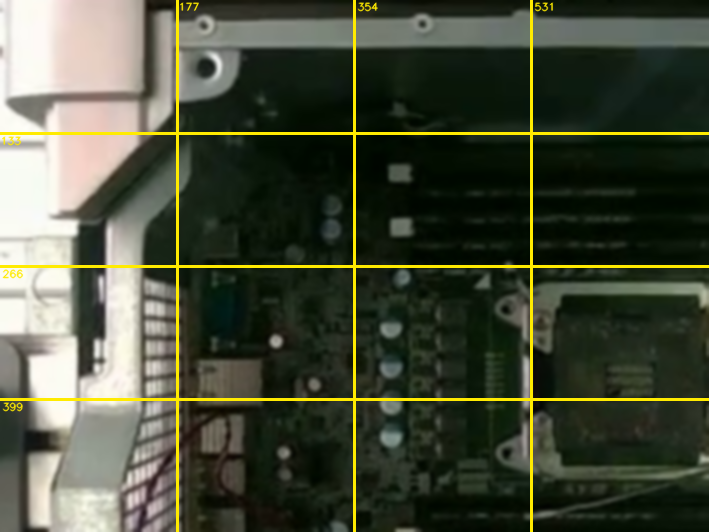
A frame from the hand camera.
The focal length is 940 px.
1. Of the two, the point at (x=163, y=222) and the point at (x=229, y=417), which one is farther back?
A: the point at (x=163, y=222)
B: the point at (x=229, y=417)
B
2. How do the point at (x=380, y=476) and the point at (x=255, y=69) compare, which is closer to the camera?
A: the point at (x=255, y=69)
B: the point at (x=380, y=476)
A
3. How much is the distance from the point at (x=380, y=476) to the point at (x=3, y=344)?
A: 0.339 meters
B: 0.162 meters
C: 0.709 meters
B
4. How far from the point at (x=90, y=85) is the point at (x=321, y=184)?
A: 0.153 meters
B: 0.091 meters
A
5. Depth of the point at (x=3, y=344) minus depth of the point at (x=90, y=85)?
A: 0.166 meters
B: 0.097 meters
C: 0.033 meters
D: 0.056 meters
A
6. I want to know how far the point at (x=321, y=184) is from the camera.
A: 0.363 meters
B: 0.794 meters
A
